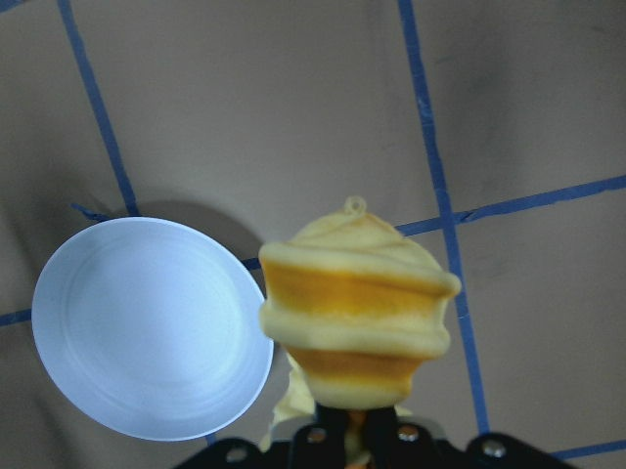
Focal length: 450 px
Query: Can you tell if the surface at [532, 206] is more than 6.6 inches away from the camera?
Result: yes
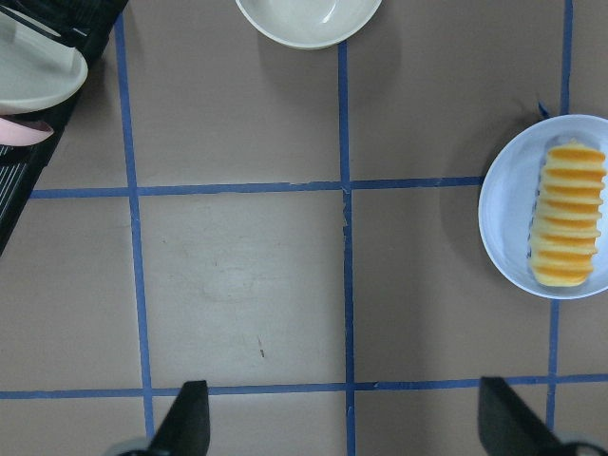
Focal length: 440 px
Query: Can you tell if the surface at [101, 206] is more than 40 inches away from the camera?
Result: no
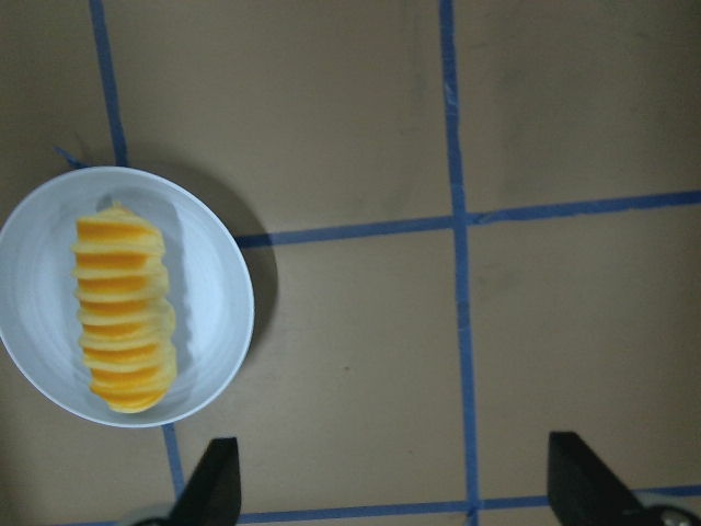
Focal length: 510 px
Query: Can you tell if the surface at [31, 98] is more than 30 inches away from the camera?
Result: no
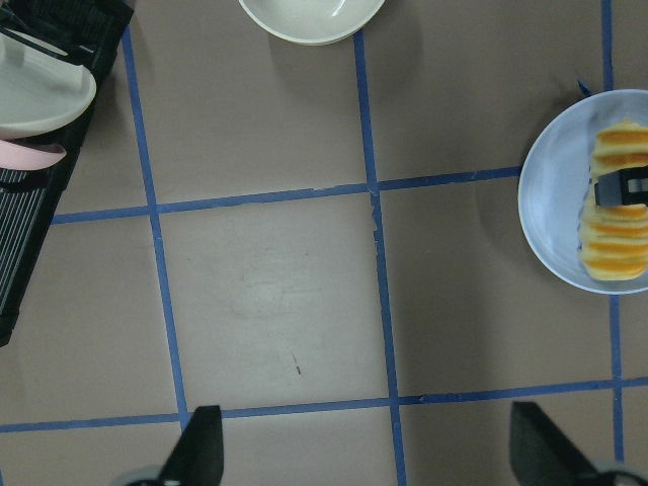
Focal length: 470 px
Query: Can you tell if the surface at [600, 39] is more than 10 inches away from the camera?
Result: yes
